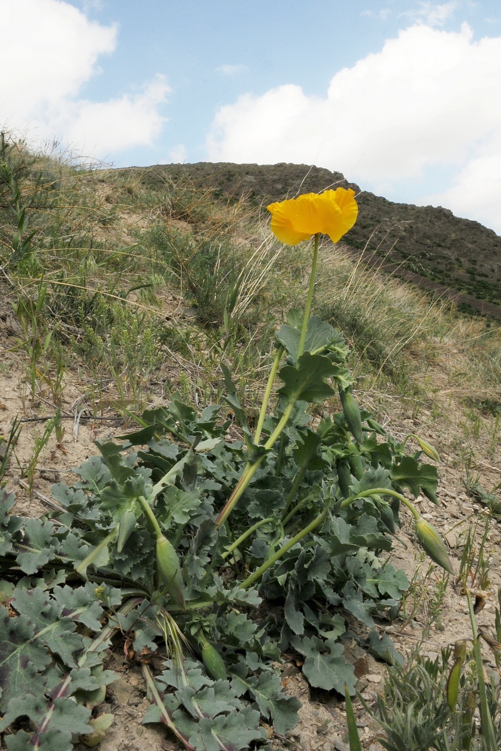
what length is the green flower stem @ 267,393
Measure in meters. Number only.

0.214

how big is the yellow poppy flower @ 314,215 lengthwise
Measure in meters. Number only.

0.059

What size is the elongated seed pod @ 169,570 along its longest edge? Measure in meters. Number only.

0.041

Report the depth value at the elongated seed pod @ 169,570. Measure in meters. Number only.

0.357

